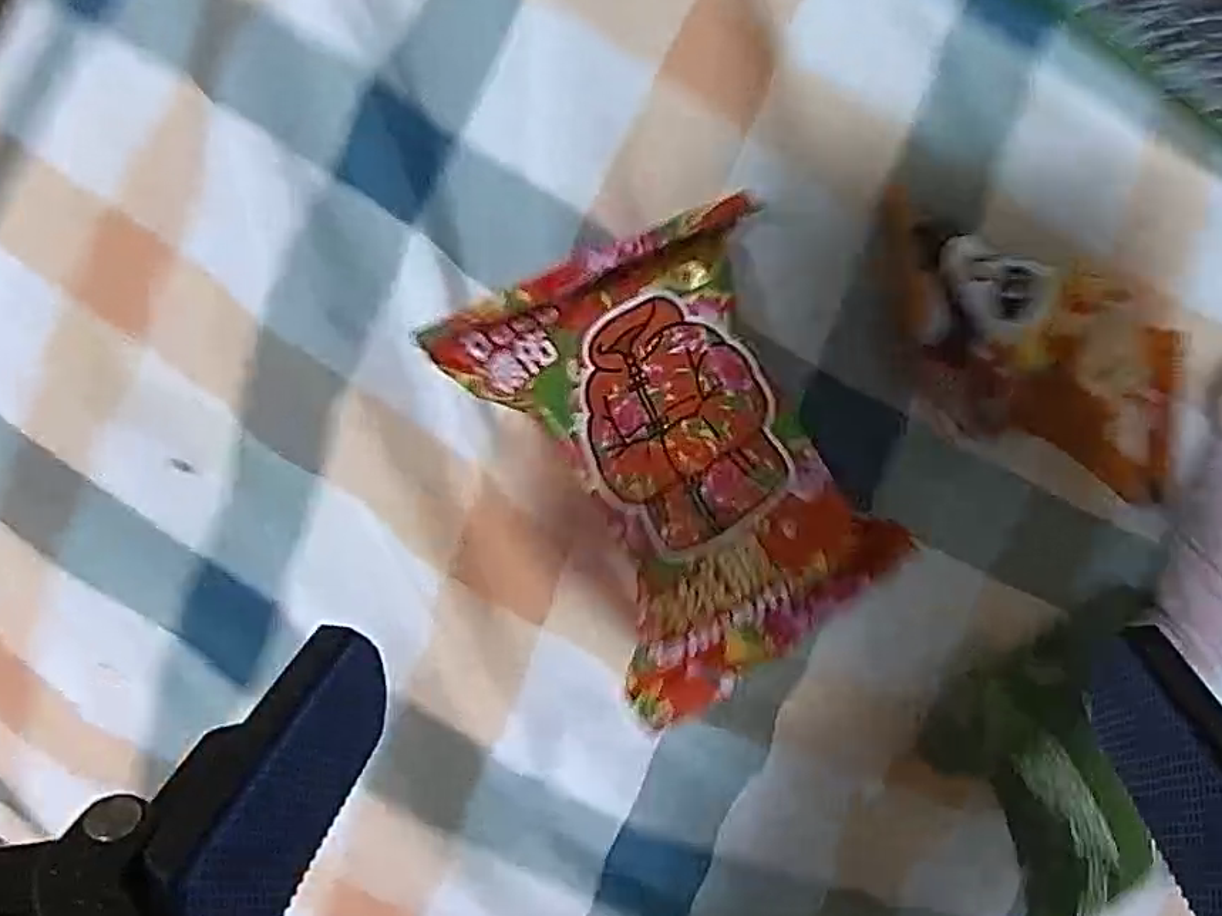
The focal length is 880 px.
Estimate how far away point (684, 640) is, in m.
0.218
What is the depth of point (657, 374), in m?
0.216
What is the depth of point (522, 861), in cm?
21.5
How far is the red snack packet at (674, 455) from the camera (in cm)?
22.7
